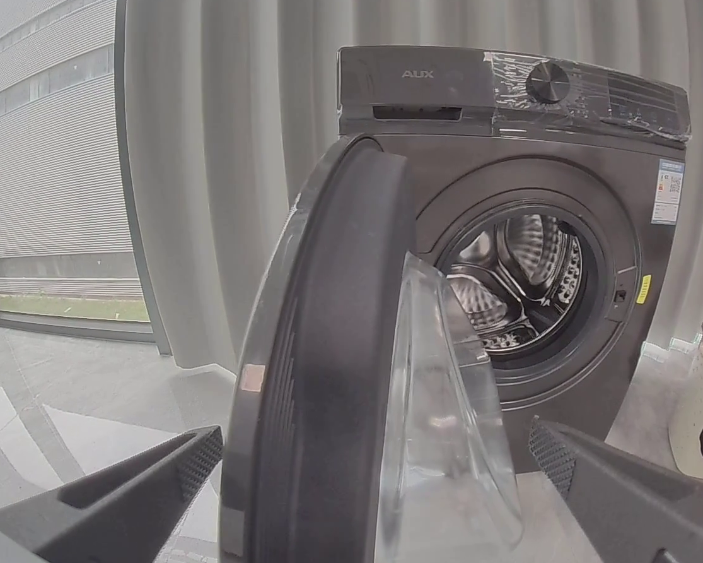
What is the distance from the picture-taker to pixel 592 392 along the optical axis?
542 millimetres

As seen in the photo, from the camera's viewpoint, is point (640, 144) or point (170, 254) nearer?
point (640, 144)

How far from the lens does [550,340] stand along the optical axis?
0.562 meters

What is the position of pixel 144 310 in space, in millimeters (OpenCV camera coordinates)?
(-924, 137, 1328)

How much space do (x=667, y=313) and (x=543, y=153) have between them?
111.1 centimetres

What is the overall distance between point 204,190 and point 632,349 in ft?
3.481

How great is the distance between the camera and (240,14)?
66.7 cm

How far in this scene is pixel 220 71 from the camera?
72.1 centimetres

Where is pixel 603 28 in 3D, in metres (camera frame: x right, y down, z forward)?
(0.736, -0.741, 0.639)

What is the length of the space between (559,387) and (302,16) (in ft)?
3.347

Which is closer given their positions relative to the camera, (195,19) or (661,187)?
(661,187)

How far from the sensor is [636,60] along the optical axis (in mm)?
610

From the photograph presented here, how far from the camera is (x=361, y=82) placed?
38.8 centimetres

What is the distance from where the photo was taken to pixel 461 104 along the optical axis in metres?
0.383

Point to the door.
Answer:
[320,411]

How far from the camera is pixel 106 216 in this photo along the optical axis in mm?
1161

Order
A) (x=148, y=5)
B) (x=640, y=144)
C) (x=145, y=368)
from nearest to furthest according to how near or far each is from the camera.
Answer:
(x=640, y=144) < (x=148, y=5) < (x=145, y=368)

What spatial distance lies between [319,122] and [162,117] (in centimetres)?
45.1
